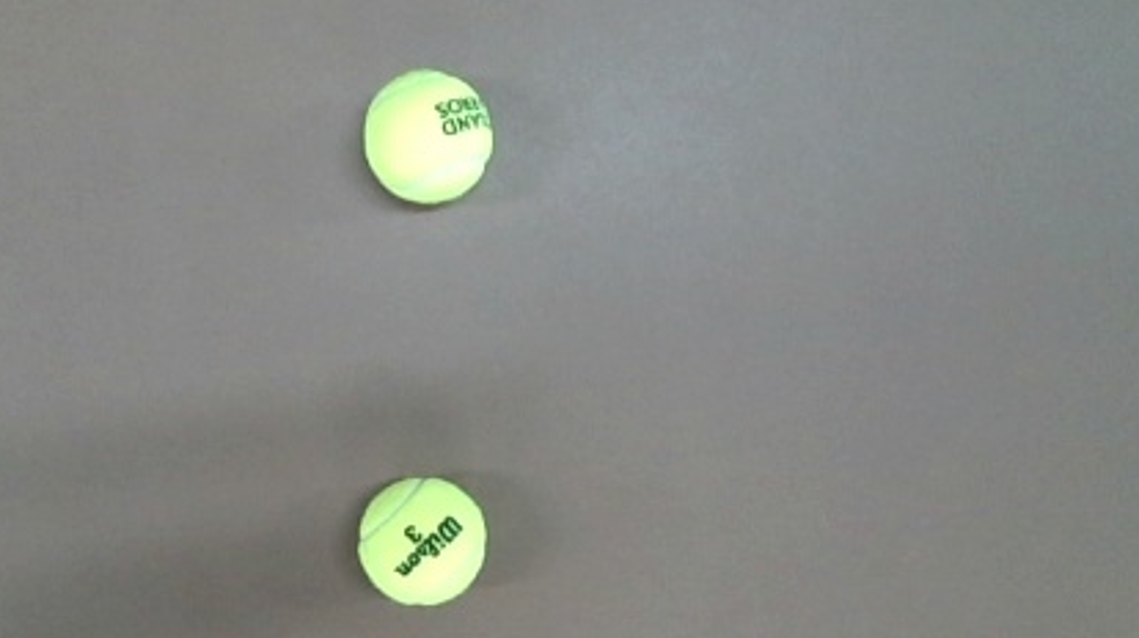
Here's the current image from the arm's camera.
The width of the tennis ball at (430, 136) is 0.066 m.
